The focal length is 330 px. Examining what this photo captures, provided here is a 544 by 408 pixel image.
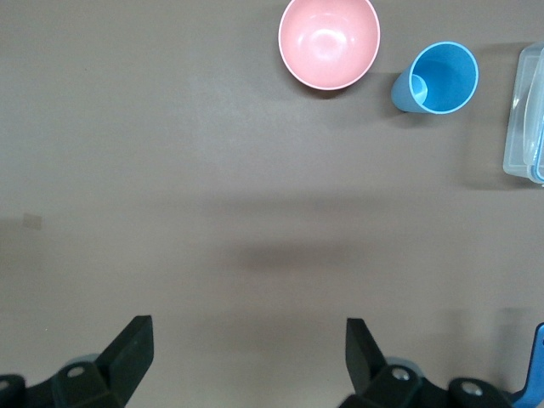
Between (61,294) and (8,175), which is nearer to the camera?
(8,175)

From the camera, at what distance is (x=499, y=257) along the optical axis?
21.15 inches

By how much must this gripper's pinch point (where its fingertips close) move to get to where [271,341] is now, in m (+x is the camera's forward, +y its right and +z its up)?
(0.403, 0.006, -0.175)

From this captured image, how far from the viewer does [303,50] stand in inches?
18.50

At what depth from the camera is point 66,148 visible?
0.514m

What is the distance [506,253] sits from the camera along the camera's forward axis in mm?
536

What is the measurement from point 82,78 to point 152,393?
0.546 m

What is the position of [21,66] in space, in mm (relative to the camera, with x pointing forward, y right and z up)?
(494, -382, 210)

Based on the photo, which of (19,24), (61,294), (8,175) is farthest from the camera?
(61,294)

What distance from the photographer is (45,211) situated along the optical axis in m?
0.532

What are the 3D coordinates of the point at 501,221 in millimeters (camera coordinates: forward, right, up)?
(527, 367, -26)

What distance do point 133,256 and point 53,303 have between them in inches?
6.71

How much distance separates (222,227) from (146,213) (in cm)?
12.4

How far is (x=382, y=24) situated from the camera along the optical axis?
0.479m

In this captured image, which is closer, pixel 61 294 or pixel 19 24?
pixel 19 24

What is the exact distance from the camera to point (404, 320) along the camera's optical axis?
558mm

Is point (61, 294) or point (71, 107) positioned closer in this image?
point (71, 107)

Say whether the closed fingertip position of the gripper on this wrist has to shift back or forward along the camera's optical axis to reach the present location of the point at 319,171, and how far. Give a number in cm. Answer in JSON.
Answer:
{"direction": "forward", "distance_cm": 35.3}

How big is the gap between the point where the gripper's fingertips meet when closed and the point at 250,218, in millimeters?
369

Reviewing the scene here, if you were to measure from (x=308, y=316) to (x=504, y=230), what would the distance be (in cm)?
34.9

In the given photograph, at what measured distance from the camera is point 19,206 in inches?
20.89

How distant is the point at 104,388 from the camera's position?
0.101m

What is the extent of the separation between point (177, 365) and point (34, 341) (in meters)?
0.254

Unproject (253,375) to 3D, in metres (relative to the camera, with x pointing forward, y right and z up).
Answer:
(0.579, -0.036, -0.301)

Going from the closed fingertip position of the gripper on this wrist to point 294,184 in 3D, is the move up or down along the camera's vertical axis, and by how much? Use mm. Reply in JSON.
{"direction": "up", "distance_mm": 93}

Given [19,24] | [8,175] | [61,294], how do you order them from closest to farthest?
[19,24], [8,175], [61,294]

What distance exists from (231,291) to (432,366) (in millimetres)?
376
